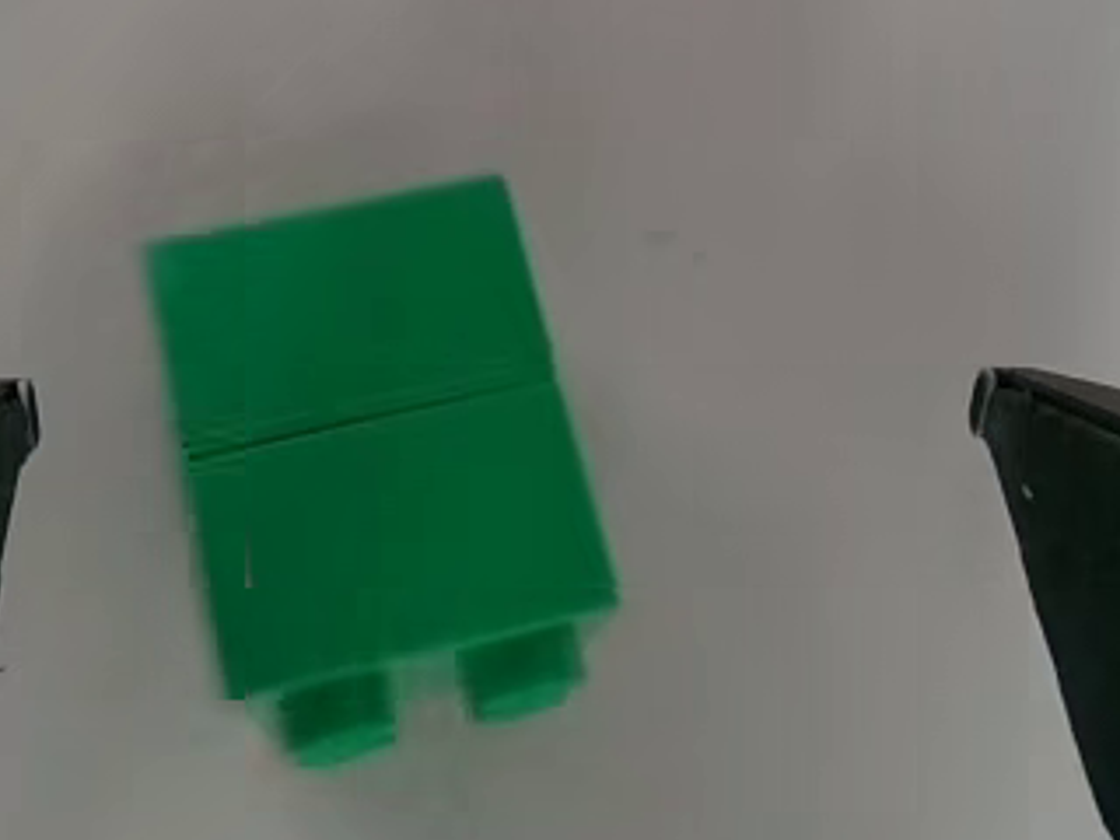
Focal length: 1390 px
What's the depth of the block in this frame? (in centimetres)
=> ~11cm.
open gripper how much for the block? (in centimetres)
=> ~3cm.
